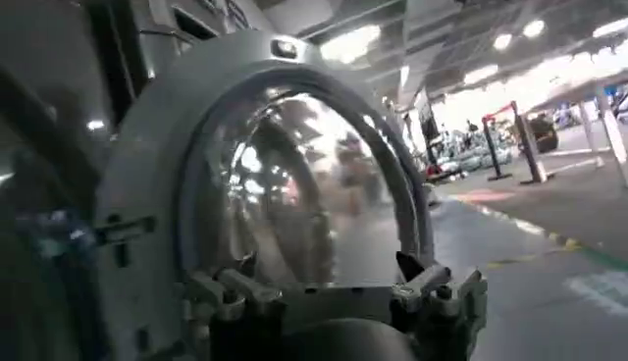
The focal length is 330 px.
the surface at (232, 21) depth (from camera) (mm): 3386
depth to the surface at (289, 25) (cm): 533.6
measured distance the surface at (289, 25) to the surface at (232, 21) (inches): 86.8
